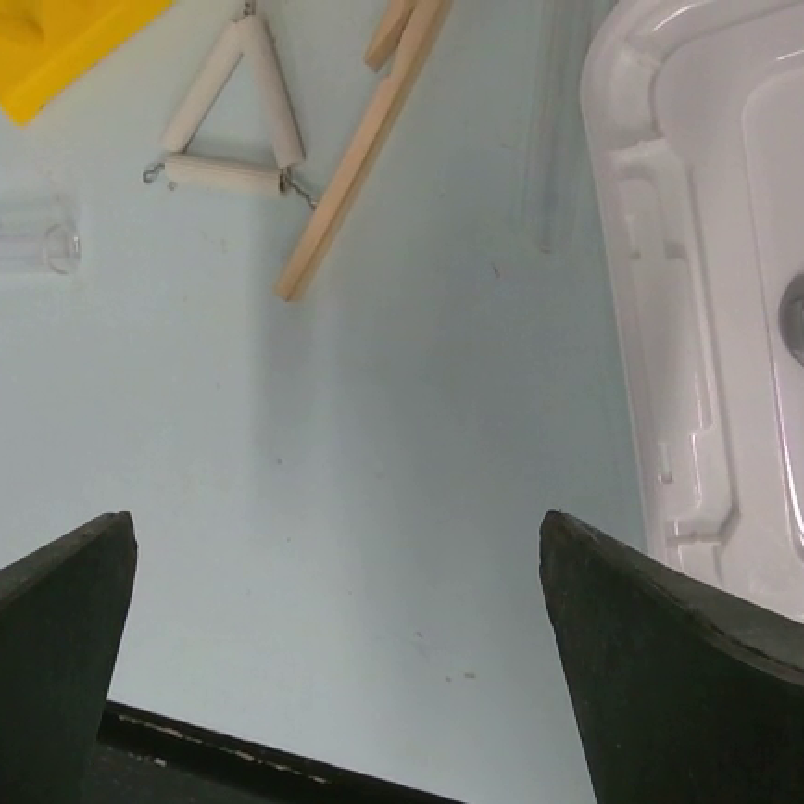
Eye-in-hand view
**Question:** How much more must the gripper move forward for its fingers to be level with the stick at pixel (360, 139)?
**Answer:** 0.168 m.

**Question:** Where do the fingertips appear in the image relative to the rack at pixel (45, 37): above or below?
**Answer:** Below.

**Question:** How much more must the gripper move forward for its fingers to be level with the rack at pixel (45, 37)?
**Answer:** 0.250 m.

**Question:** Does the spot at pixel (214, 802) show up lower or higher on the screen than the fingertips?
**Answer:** Lower.

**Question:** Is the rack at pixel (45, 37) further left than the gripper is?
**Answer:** Yes.

